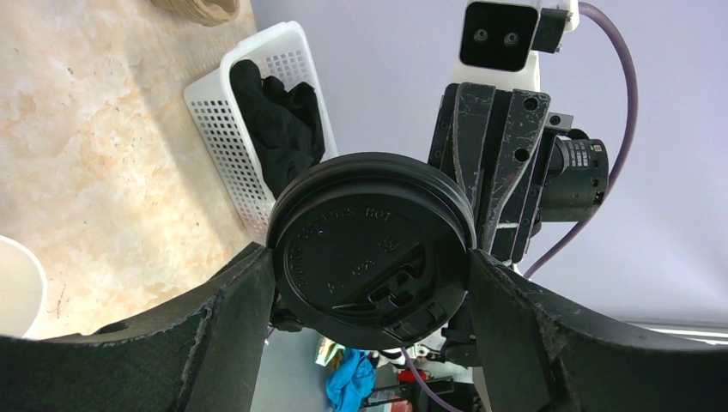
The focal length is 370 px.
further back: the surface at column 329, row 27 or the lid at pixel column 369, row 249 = surface at column 329, row 27
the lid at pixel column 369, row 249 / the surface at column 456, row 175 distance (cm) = 8
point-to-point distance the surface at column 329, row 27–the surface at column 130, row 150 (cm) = 45
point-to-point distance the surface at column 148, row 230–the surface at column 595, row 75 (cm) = 72
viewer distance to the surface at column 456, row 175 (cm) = 20
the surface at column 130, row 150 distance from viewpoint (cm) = 44
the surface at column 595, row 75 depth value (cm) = 61
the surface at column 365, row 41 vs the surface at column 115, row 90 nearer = surface at column 115, row 90
